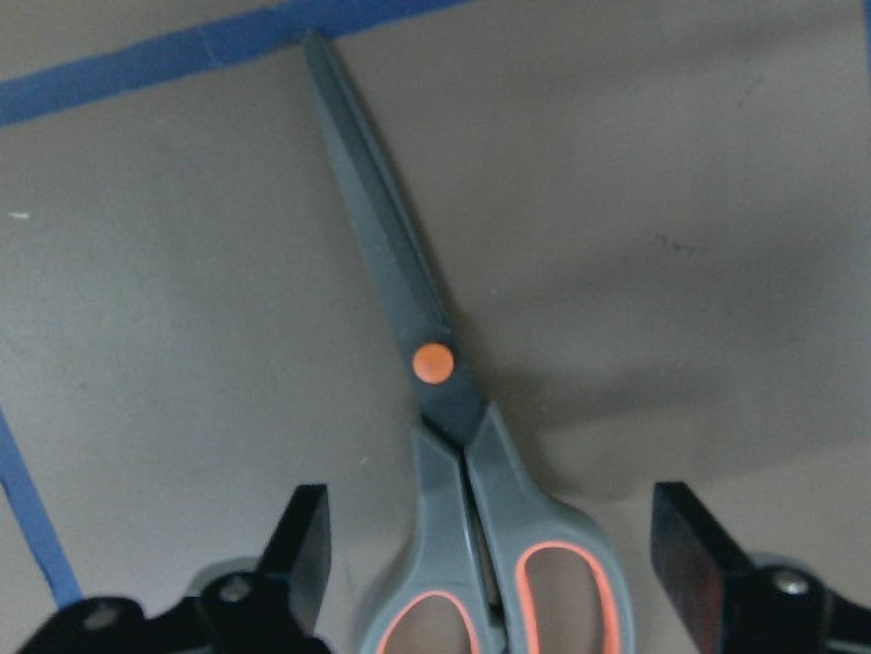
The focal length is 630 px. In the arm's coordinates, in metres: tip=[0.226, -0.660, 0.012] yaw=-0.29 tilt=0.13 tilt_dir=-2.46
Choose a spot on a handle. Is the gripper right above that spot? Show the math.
Handle: at (524, 523)
Going straight down, the gripper lands at: (487, 540)
Offset right in the picture ≈ 0.009 m
Offset up in the picture ≈ 0.005 m
Picture right, in the arm's axes = (cos(yaw), sin(yaw)) = (cos(-0.29), sin(-0.29)) = (0.958, -0.286)
Picture up, in the arm's axes = (-sin(yaw), cos(yaw)) = (0.286, 0.958)
Move = offset right × picture right + offset up × picture up = 0.009 × (0.958, -0.286) + 0.005 × (0.286, 0.958) = (0.010, 0.002) m
Target = tip + move = (0.226, -0.660) + (0.010, 0.002) = (0.236, -0.658) m
Distance to move = √(0.010² + 0.002²) = 0.010 m
Lined up (within 0.02 m)? 0.010 < 0.02, so yes
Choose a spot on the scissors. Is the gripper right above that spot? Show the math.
Scissors: at (472, 480)
Going straight down, the gripper lands at: (487, 540)
Offset right in the picture ≈ -0.005 m
Offset up in the picture ≈ 0.015 m
Picture right, in the arm's axes = (cos(yaw), sin(yaw)) = (cos(-0.29), sin(-0.29)) = (0.958, -0.286)
Picture up, in the arm's axes = (-sin(yaw), cos(yaw)) = (0.286, 0.958)
Move = offset right × picture right + offset up × picture up = -0.005 × (0.958, -0.286) + 0.015 × (0.286, 0.958) = (-0.001, 0.016) m
Target = tip + move = (0.226, -0.660) + (-0.001, 0.016) = (0.225, -0.644) m
Distance to move = √((-0.001)² + 0.016²) = 0.016 m
Lined up (within 0.02 m)? 0.016 < 0.02, so yes
